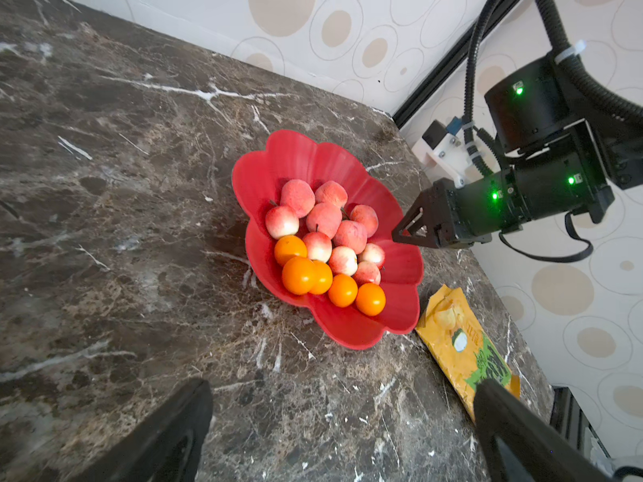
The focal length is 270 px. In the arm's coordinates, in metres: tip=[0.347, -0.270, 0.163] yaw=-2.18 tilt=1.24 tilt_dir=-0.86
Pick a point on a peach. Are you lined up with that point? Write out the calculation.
Peach: pixel (298, 198)
Going straight down, the gripper lands at: (216, 436)
Gap right in the picture ≈ 0.019 m
Gap up in the picture ≈ 0.205 m
Picture right, in the arm's axes = (cos(yaw), sin(yaw)) = (cos(-2.18), sin(-2.18)) = (-0.572, -0.820)
Picture up, in the arm's axes = (-sin(yaw), cos(yaw)) = (0.820, -0.572)
Move = gap right × picture right + gap up × picture up = 0.019 × (-0.572, -0.820) + 0.205 × (0.820, -0.572) = (0.157, -0.133) m
New position = tip + move = (0.347, -0.270) + (0.157, -0.133) = (0.504, -0.403) m
Distance to move = √(0.157² + (-0.133)²) = 0.206 m
Lined up (within 0.02 m)? 0.206 ≥ 0.02, so no
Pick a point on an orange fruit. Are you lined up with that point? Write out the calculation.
Orange fruit: pixel (371, 297)
Going straight down, the gripper lands at: (216, 436)
Gap right in the picture ≈ 0.119 m
Gap up in the picture ≈ 0.122 m
Picture right, in the arm's axes = (cos(yaw), sin(yaw)) = (cos(-2.18), sin(-2.18)) = (-0.572, -0.820)
Picture up, in the arm's axes = (-sin(yaw), cos(yaw)) = (0.820, -0.572)
Move = gap right × picture right + gap up × picture up = 0.119 × (-0.572, -0.820) + 0.122 × (0.820, -0.572) = (0.032, -0.167) m
New position = tip + move = (0.347, -0.270) + (0.032, -0.167) = (0.379, -0.437) m
Distance to move = √(0.032² + (-0.167)²) = 0.170 m
Lined up (within 0.02 m)? 0.170 ≥ 0.02, so no
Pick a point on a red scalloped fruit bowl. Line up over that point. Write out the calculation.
Red scalloped fruit bowl: pixel (293, 158)
Going straight down, the gripper lands at: (216, 436)
Gap right in the picture ≈ 0.005 m
Gap up in the picture ≈ 0.261 m
Picture right, in the arm's axes = (cos(yaw), sin(yaw)) = (cos(-2.18), sin(-2.18)) = (-0.572, -0.820)
Picture up, in the arm's axes = (-sin(yaw), cos(yaw)) = (0.820, -0.572)
Move = gap right × picture right + gap up × picture up = 0.005 × (-0.572, -0.820) + 0.261 × (0.820, -0.572) = (0.211, -0.153) m
New position = tip + move = (0.347, -0.270) + (0.211, -0.153) = (0.558, -0.423) m
Distance to move = √(0.211² + (-0.153)²) = 0.261 m
Lined up already (within 0.02 m)? 0.261 ≥ 0.02, so no
